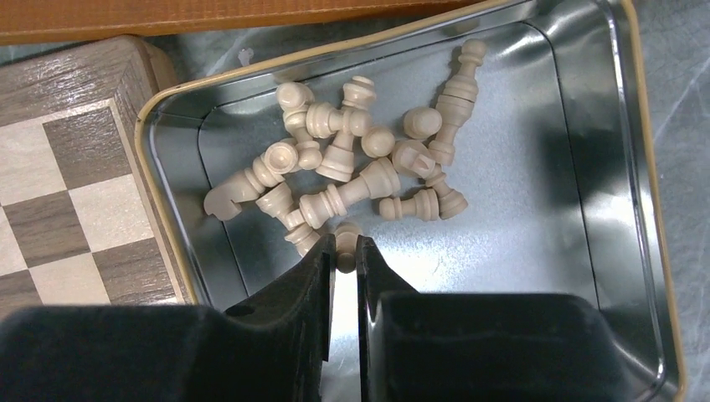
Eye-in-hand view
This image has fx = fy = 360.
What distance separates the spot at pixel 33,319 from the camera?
about 1.3 inches
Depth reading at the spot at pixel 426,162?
about 5.8 inches
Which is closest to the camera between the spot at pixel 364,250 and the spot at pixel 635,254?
the spot at pixel 364,250
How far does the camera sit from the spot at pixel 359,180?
about 6.7 inches
